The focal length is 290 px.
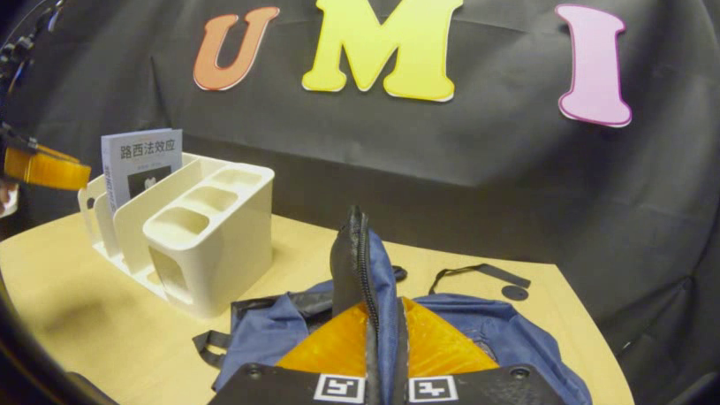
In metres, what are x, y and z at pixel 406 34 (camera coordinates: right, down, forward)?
(0.096, -0.427, 0.544)

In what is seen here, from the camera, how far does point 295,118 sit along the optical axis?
0.684m

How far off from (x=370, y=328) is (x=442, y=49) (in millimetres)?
623

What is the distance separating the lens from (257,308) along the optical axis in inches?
13.75

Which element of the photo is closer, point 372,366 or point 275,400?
point 275,400

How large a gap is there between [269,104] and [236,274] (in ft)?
1.695

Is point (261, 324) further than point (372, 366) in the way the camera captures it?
Yes

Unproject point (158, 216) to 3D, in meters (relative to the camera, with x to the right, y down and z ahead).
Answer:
(-0.276, 0.023, 0.325)

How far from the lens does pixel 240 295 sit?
0.416 m

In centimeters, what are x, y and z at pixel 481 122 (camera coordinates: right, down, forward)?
(24.5, -18.6, 53.6)

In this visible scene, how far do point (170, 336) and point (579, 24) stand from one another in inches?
39.25

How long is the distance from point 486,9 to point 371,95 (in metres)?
0.357

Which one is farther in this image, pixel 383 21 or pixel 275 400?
pixel 383 21

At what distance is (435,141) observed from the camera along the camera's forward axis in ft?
1.905

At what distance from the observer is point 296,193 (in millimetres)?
732

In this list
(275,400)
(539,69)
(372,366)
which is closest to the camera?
(275,400)

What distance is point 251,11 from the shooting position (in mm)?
671

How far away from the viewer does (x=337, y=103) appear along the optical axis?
63.7cm

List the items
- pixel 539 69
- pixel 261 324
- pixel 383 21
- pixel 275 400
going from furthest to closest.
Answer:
pixel 383 21 → pixel 539 69 → pixel 261 324 → pixel 275 400

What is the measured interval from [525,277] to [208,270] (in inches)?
23.13

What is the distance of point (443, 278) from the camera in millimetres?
534

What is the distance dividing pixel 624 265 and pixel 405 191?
1.979 ft

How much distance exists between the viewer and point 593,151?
45.7cm
